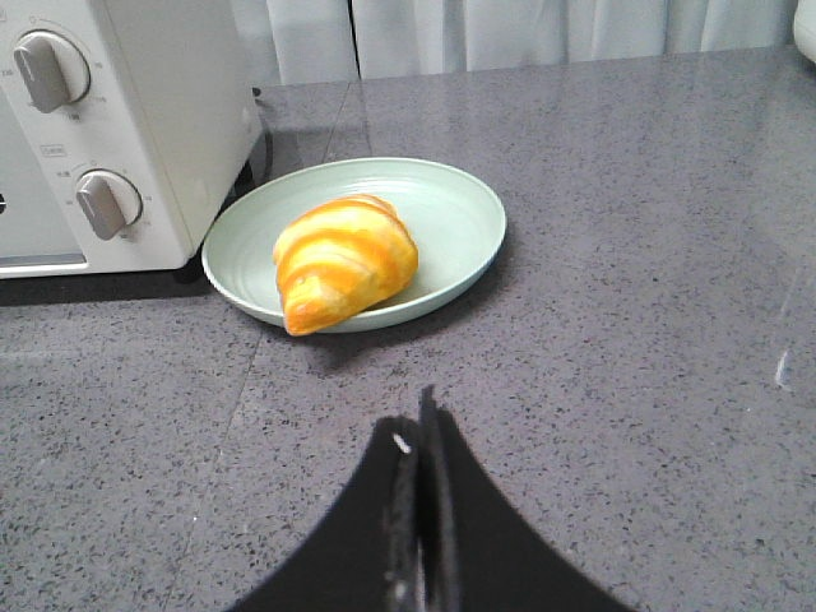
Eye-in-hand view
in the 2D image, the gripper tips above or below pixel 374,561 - above
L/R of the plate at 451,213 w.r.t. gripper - right
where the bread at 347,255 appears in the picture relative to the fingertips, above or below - above
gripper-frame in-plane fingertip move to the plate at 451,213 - right by 3cm, then down by 3cm
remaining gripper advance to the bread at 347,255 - 21cm
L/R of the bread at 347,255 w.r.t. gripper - left
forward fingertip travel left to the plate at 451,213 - 34cm
